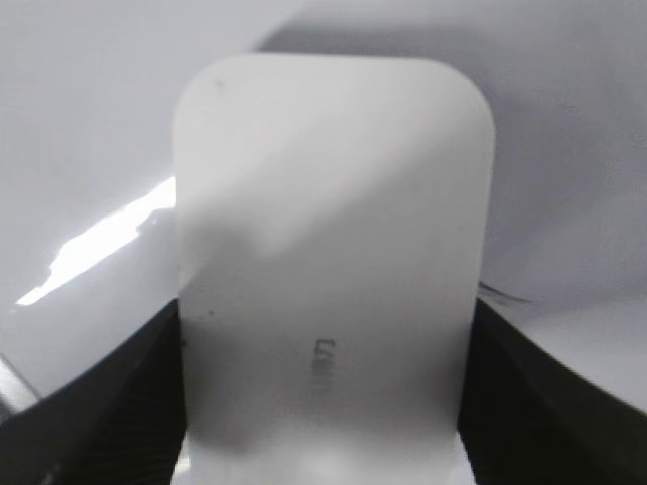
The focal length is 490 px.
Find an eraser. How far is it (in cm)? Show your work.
Location: (329, 252)
Edge pixels: (180, 269), (479, 269)
Span in the image = 479 − 180 = 299 px
Physical span ≈ 6.2 cm
Distance = focal length × physical span ÷ span in the image = 490 × 6.2 ÷ 299 = 10.2 cm
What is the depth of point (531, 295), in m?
0.143
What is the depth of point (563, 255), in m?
0.139
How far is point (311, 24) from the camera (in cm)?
13.1
